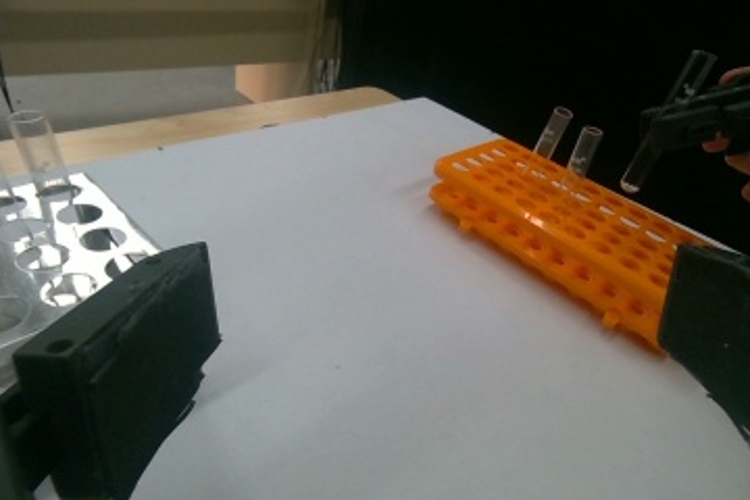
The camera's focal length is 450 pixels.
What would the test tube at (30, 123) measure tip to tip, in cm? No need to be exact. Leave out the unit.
4
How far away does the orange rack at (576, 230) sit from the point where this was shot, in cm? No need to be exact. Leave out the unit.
35
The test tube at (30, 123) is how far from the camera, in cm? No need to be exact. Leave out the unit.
20
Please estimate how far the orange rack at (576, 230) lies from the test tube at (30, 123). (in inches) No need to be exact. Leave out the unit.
14
